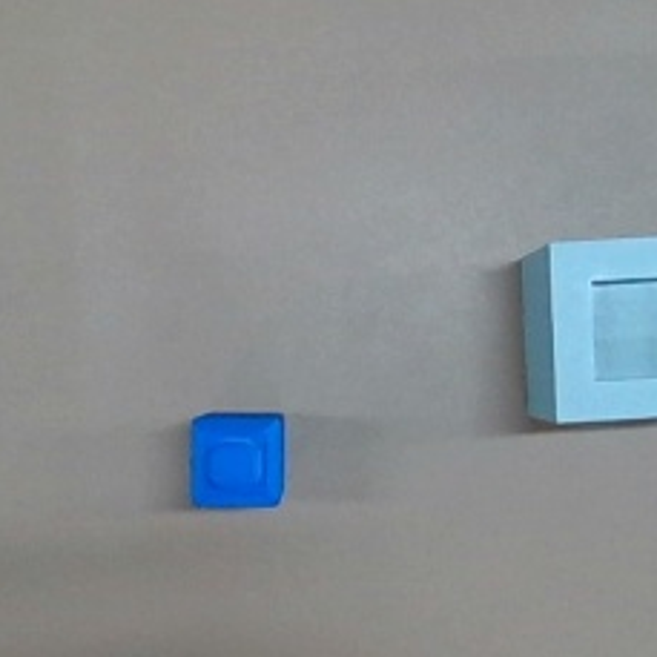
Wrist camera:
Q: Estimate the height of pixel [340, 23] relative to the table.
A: Its height is 0.0 centimetres.
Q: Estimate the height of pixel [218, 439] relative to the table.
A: Its height is 7.1 centimetres.
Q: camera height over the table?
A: The camera is at 62.5 centimetres.
